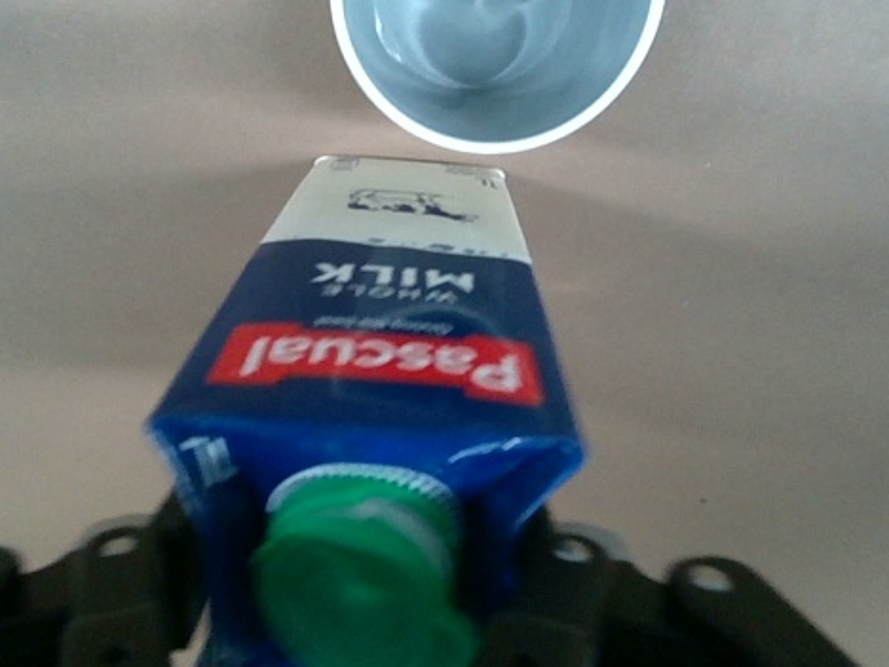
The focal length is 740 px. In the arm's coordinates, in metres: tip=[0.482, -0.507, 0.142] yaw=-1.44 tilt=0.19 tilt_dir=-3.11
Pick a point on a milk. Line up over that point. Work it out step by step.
Milk: pixel (384, 356)
Going straight down, the gripper lands at: (392, 281)
Offset right in the picture ≈ 0.007 m
Offset up in the picture ≈ 0.046 m (as if seen from straight overhead; perspective puts the point's pixel below the landing spot)
Picture right, in the arm's axes = (cos(yaw), sin(yaw)) = (cos(-1.44), sin(-1.44)) = (0.130, -0.991)
Picture up, in the arm's axes = (-sin(yaw), cos(yaw)) = (0.991, 0.130)
Move = offset right · picture right + offset up · picture up = 0.007 · (0.130, -0.991) + 0.046 · (0.991, 0.130) = (0.046, -0.001) m
New position = tip + move = (0.482, -0.507) + (0.046, -0.001) = (0.528, -0.508) m
Length of the move = √(0.046² + (-0.001)²) = 0.046 m
Lined up before moving (within 0.02 m)? 0.046 ≥ 0.02, so no
